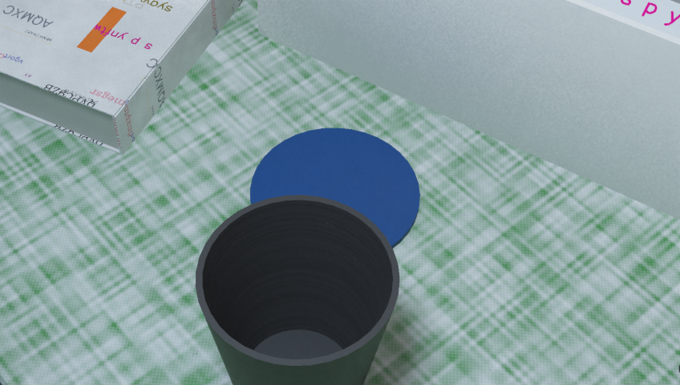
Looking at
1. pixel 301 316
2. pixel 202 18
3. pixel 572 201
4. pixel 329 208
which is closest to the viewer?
pixel 329 208

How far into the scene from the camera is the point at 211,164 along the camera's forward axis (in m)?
0.636

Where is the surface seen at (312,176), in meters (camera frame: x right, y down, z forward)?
(-0.016, -0.009, 0.627)

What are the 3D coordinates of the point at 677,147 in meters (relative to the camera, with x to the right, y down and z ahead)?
(0.181, -0.024, 0.583)

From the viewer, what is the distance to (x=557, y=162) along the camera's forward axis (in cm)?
64.1

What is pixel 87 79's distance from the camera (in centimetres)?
62.8

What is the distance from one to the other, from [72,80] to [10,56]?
4.3 cm

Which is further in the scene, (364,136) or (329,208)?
(364,136)

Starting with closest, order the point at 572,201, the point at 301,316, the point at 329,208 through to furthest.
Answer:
the point at 329,208 < the point at 301,316 < the point at 572,201

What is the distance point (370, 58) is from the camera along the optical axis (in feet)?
2.179

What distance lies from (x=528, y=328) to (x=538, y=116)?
0.126 meters

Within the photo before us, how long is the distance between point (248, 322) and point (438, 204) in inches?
5.59

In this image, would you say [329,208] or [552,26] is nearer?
[329,208]

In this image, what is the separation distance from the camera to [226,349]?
18.22 inches

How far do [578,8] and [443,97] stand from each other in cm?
12.2

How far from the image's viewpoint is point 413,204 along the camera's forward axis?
2.024ft

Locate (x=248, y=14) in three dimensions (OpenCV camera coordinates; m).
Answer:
(-0.060, -0.117, 0.715)

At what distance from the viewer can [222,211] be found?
2.018 ft

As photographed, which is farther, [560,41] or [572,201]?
[572,201]

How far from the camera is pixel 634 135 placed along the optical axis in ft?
1.947

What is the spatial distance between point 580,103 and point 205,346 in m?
0.241

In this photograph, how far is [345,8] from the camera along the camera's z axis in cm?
64.4

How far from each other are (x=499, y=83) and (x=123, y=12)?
232 millimetres
